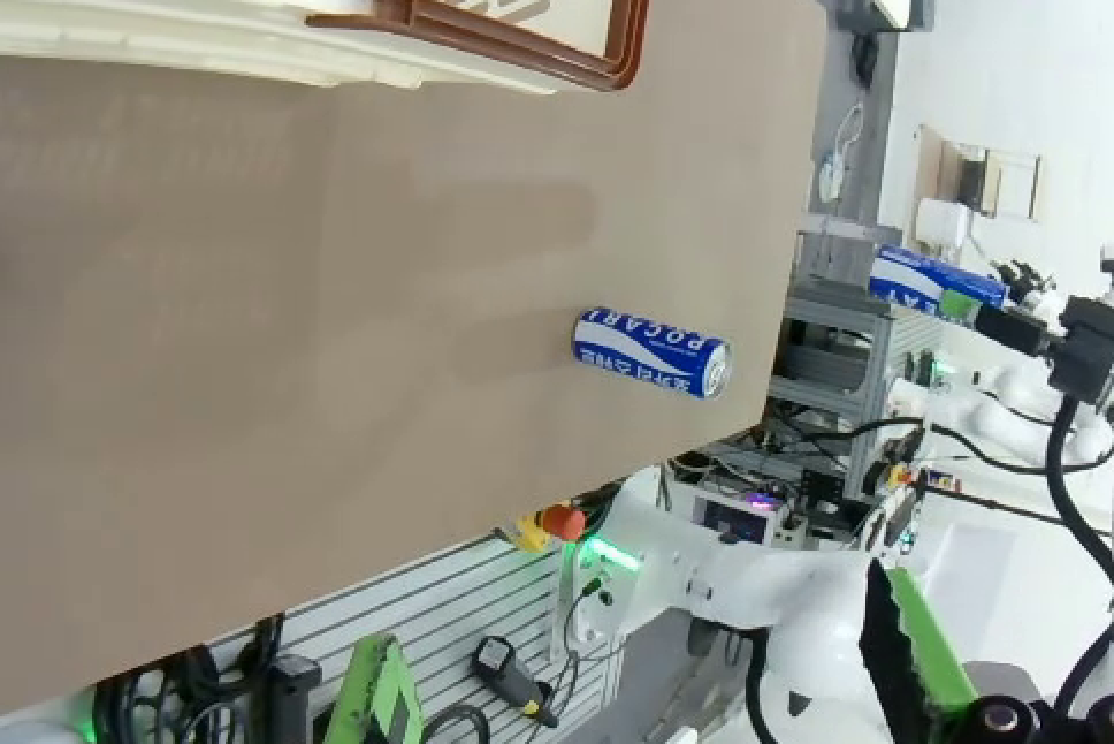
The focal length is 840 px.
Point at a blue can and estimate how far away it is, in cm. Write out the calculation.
Location: (668, 355)
Edge pixels: (574, 330), (731, 374)
Apparent size = sqrt((731 - 574)**2 + (374 - 330)**2) = 163 px
True size ~ 14.1 cm
Depth = focal length * true size / apparent size = 840 * 14.1 / 163 = 72.7 cm
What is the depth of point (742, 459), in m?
2.990
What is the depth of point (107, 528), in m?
0.397
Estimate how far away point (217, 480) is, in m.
0.455
